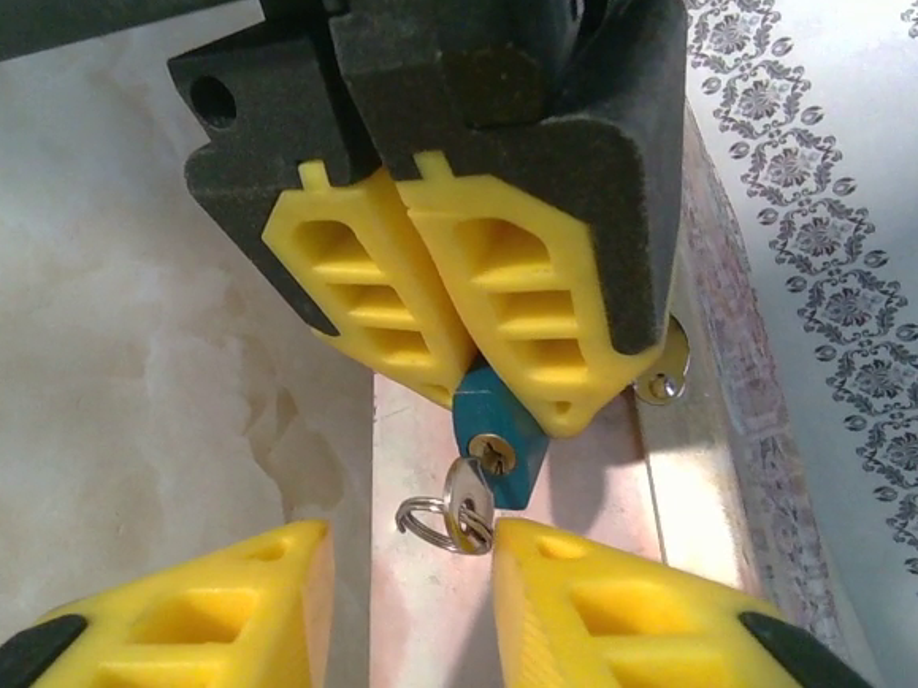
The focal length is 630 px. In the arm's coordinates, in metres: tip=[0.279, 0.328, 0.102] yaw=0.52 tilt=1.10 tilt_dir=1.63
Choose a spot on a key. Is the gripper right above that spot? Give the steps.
Key: pixel (470, 495)
Spot straight below the gripper: (415, 549)
Error right in the picture ≈ 0.004 m
Error up in the picture ≈ 0.008 m
Picture right, in the arm's axes = (cos(yaw), sin(yaw)) = (cos(0.52), sin(0.52)) = (0.868, 0.497)
Picture up, in the arm's axes = (-sin(yaw), cos(yaw)) = (-0.497, 0.868)
Move = error right × picture right + error up × picture up = 0.004 × (0.868, 0.497) + 0.008 × (-0.497, 0.868) = (-0.001, 0.009) m
New position = tip + move = (0.279, 0.328) + (-0.001, 0.009) = (0.278, 0.337) m
Distance to move = √((-0.001)² + 0.009²) = 0.009 m
Lined up (within 0.02 m)? 0.009 < 0.02, so yes
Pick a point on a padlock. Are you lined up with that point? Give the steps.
Padlock: pixel (490, 417)
Spot straight below the gripper: (415, 549)
Error right in the picture ≈ 0.006 m
Error up in the picture ≈ 0.018 m
Picture right, in the arm's axes = (cos(yaw), sin(yaw)) = (cos(0.52), sin(0.52)) = (0.868, 0.497)
Picture up, in the arm's axes = (-sin(yaw), cos(yaw)) = (-0.497, 0.868)
Move = error right × picture right + error up × picture up = 0.006 × (0.868, 0.497) + 0.018 × (-0.497, 0.868) = (-0.004, 0.019) m
New position = tip + move = (0.279, 0.328) + (-0.004, 0.019) = (0.275, 0.347) m
Distance to move = √((-0.004)² + 0.019²) = 0.019 m
Lined up (within 0.02 m)? 0.019 < 0.02, so yes
